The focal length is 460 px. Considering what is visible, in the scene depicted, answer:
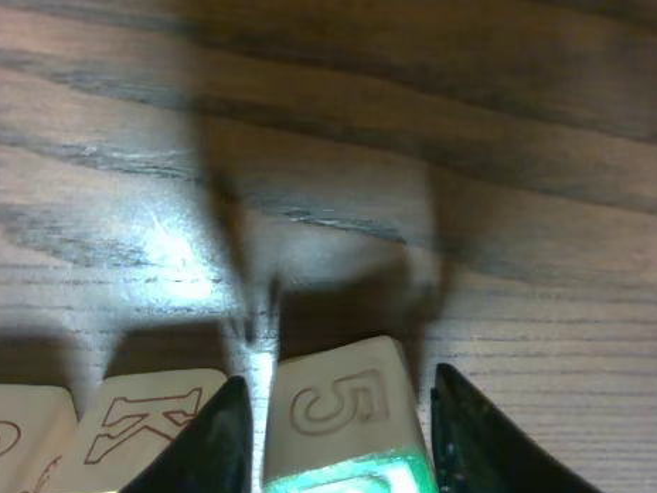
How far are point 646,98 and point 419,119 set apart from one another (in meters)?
0.043

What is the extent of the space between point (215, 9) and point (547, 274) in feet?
0.279

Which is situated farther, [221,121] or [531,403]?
[531,403]

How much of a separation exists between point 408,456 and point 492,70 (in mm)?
69

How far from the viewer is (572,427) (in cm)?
12.6

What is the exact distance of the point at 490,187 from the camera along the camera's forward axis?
0.091 metres

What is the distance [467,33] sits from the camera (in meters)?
0.078

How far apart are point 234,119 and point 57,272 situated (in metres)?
0.050

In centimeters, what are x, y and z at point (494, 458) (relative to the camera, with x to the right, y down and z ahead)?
(2.2, 2.8, 6.1)

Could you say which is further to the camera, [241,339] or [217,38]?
[241,339]

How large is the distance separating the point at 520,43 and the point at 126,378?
0.108 metres

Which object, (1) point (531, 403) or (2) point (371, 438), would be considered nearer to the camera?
(2) point (371, 438)

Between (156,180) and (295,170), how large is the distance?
2.6 centimetres

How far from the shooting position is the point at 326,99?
0.267 feet

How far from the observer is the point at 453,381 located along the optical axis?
8.3 centimetres

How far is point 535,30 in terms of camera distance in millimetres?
78

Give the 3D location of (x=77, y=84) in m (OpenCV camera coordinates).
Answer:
(-0.043, -0.028, 0.078)

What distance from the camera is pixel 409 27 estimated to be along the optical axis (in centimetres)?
7.7

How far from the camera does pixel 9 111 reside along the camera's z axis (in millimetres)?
79

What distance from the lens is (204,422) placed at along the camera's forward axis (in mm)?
73

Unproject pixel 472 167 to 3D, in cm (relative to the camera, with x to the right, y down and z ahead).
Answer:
(2.8, -1.5, 8.9)
